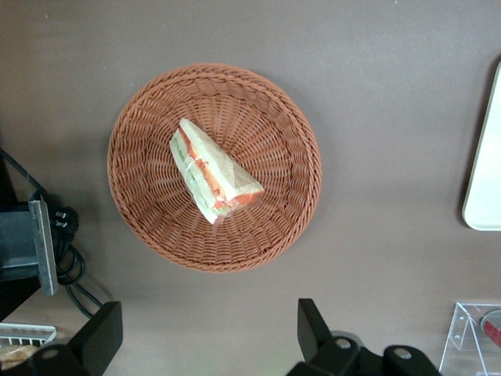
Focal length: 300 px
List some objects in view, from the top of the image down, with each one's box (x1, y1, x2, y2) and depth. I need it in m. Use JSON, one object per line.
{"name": "brown wicker basket", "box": [108, 63, 321, 273], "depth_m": 0.425}
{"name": "wrapped sandwich", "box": [170, 118, 264, 224], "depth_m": 0.354}
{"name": "clear acrylic box", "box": [439, 302, 501, 376], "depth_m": 0.560}
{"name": "white plastic basket", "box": [0, 323, 56, 348], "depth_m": 0.561}

